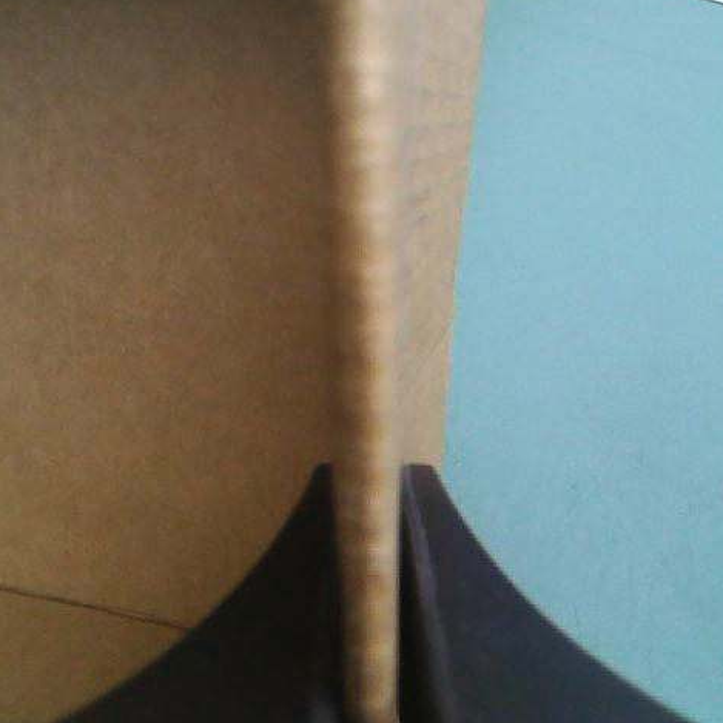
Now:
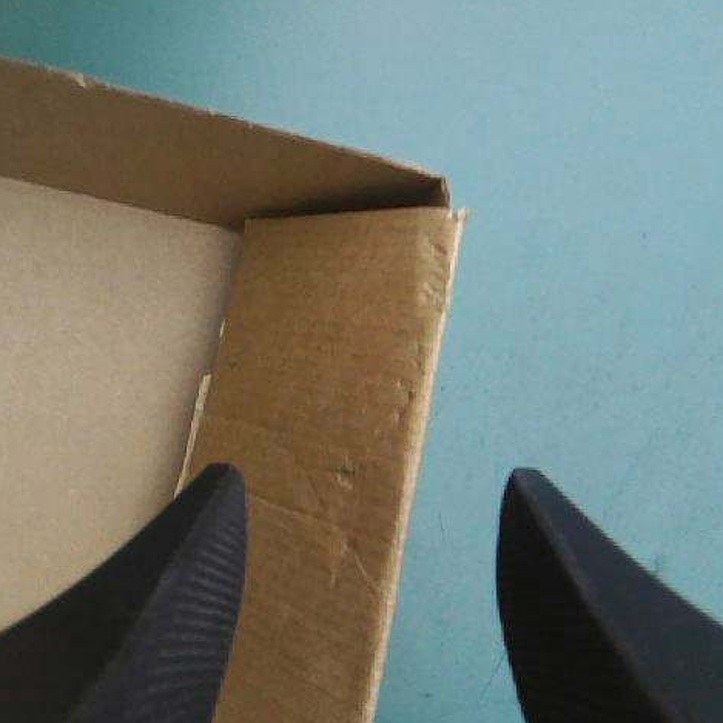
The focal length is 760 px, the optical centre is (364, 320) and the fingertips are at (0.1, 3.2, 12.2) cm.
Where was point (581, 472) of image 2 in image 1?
[717, 577]
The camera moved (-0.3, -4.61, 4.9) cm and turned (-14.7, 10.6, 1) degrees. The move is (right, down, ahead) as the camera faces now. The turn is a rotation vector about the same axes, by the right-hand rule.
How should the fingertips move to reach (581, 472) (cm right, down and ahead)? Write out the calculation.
Match in image 1: (717, 577)
Lens distortion: small
Corrected for the turn = (717, 577) rotated by (14.7, -10.6, -1) degrees = (547, 359)
Shift in y = 359 - 472 = -113 px
Pixels from centre = 359 - 320 = 39 px
Depth = (focal length × move down - pixels from centre × move ahead) / shift = (760 × (-4.61) - 39 × 4.9) / (-113) = (-3503.6 - 191.1) / (-113) = -3694.7 / (-113) = 32.7 cm
Right of the camera = (x - centre x) × depth / focal length = (581 - 364) × 32.7 / 760 = 9.3 cm
Down from the camera = (y - centre y) × depth / focal length = (472 - 320) × 32.7 / 760 = 6.5 cm
From the fingertips = (right, down, depth) - fingertips = (9.3, 6.5, 32.7) - (0.1, 3.2, 12.2) = (9.2, 3.3, 20.5) cm
Between the fingers? no
